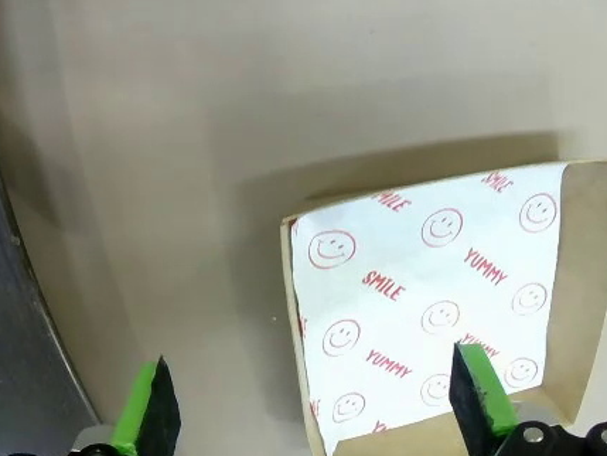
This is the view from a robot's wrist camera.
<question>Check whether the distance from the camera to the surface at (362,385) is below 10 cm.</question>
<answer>no</answer>
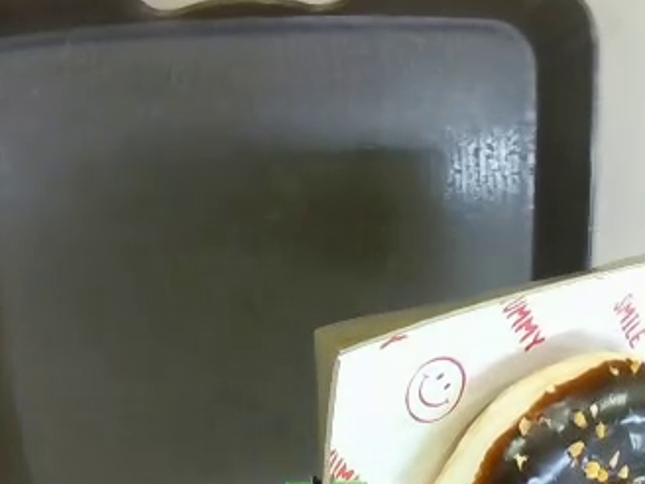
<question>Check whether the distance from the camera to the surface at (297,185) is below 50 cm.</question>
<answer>yes</answer>
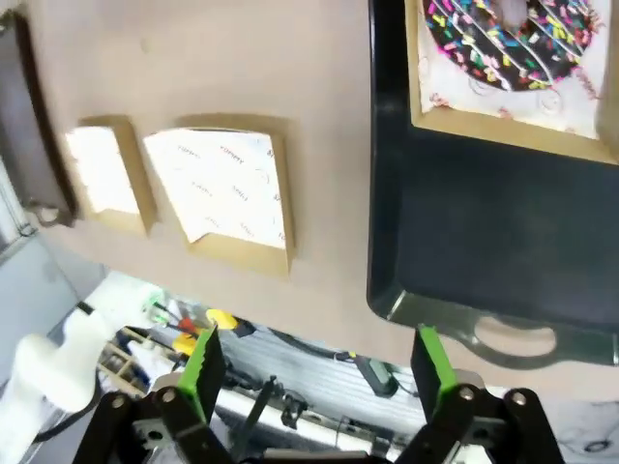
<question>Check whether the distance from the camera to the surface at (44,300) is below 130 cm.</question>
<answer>no</answer>
